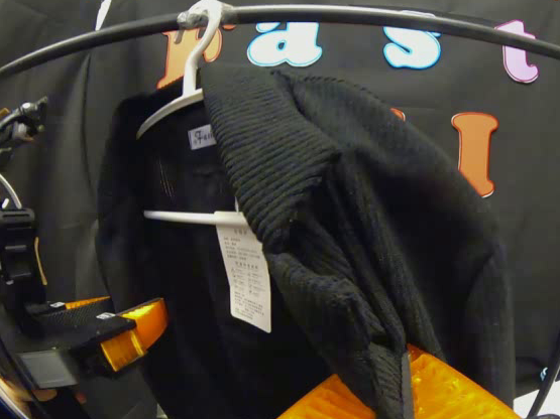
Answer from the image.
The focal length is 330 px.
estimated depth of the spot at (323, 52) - 37.0 in
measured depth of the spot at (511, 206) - 36.3 in
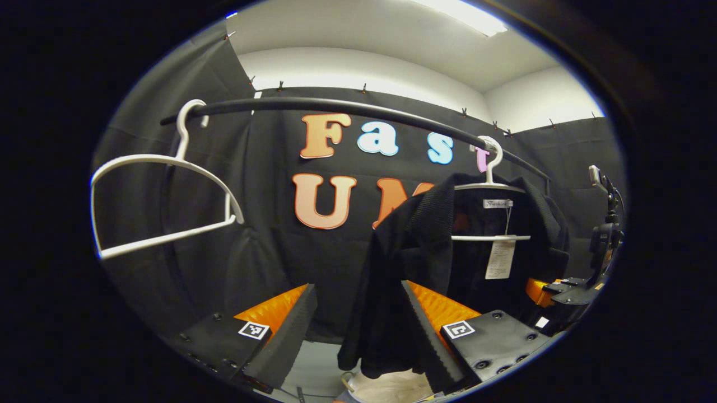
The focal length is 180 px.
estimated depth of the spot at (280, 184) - 34.1 in
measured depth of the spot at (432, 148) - 37.3 in
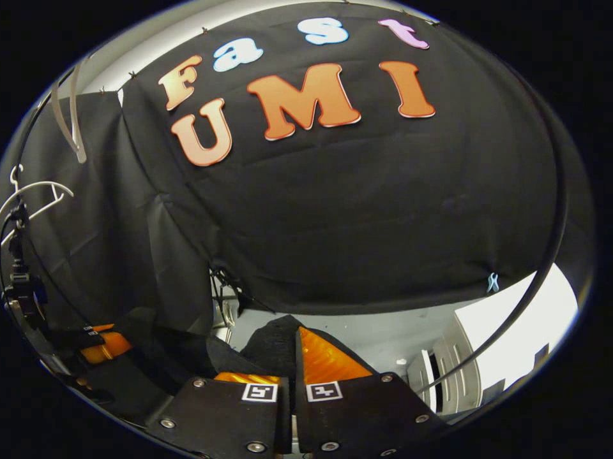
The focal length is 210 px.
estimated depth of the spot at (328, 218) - 35.8 in
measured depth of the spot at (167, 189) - 37.3 in
